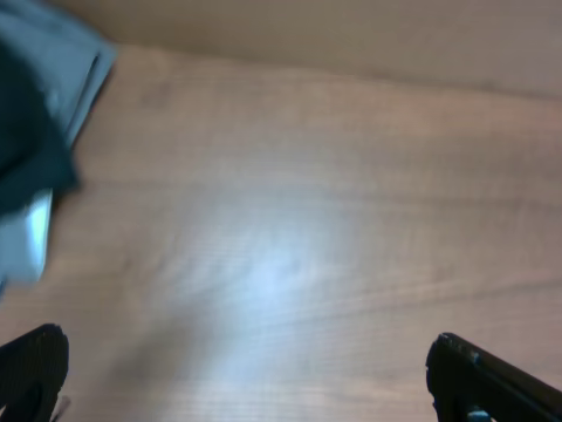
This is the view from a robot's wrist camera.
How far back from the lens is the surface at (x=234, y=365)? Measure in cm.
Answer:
around 38.6 cm
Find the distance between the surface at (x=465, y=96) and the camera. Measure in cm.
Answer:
around 53.5 cm
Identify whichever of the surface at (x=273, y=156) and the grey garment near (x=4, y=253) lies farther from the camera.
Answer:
the surface at (x=273, y=156)
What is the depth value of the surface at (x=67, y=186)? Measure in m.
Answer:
around 0.310 m
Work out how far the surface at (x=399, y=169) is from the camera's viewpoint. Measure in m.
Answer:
around 0.484 m
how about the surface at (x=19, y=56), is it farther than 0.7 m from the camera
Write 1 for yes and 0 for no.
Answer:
0
